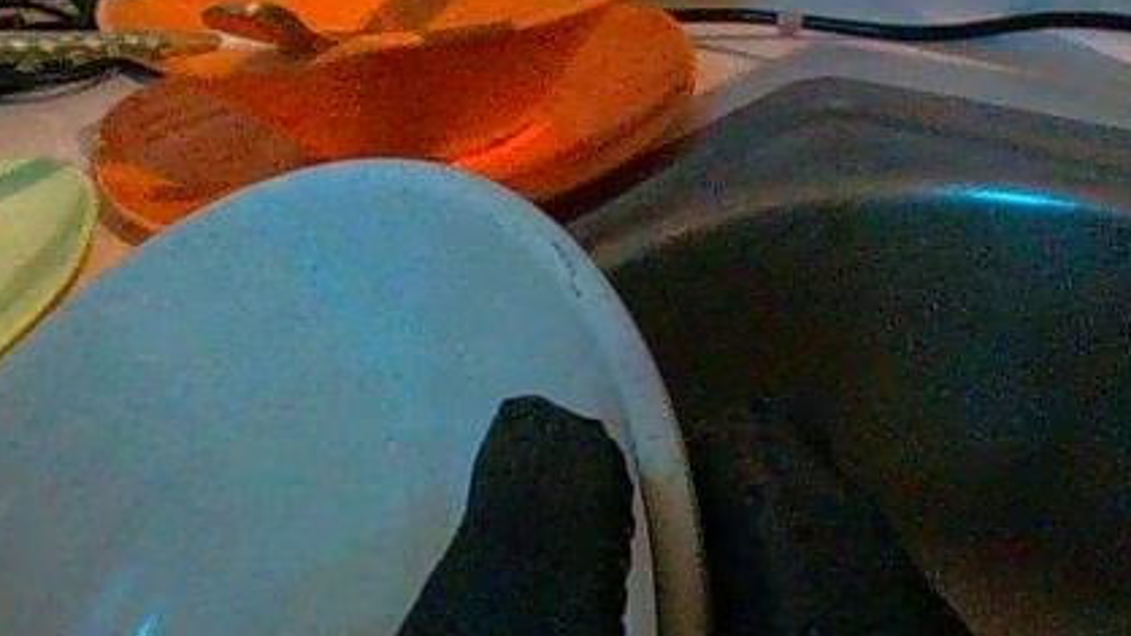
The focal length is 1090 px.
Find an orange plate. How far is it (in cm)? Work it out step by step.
Position in the image: (561, 104)
Edge pixels: (99, 182), (691, 83)
Apparent size = √((691 - 99)² + (182 - 83)²) = 600 px
Physical size ≈ 21.0 cm
Distance from the camera = focal length × physical size / apparent size = 1090 × 21.0 / 600 = 38.1 cm
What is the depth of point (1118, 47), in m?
0.361
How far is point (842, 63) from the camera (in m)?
0.403
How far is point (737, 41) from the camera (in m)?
0.436
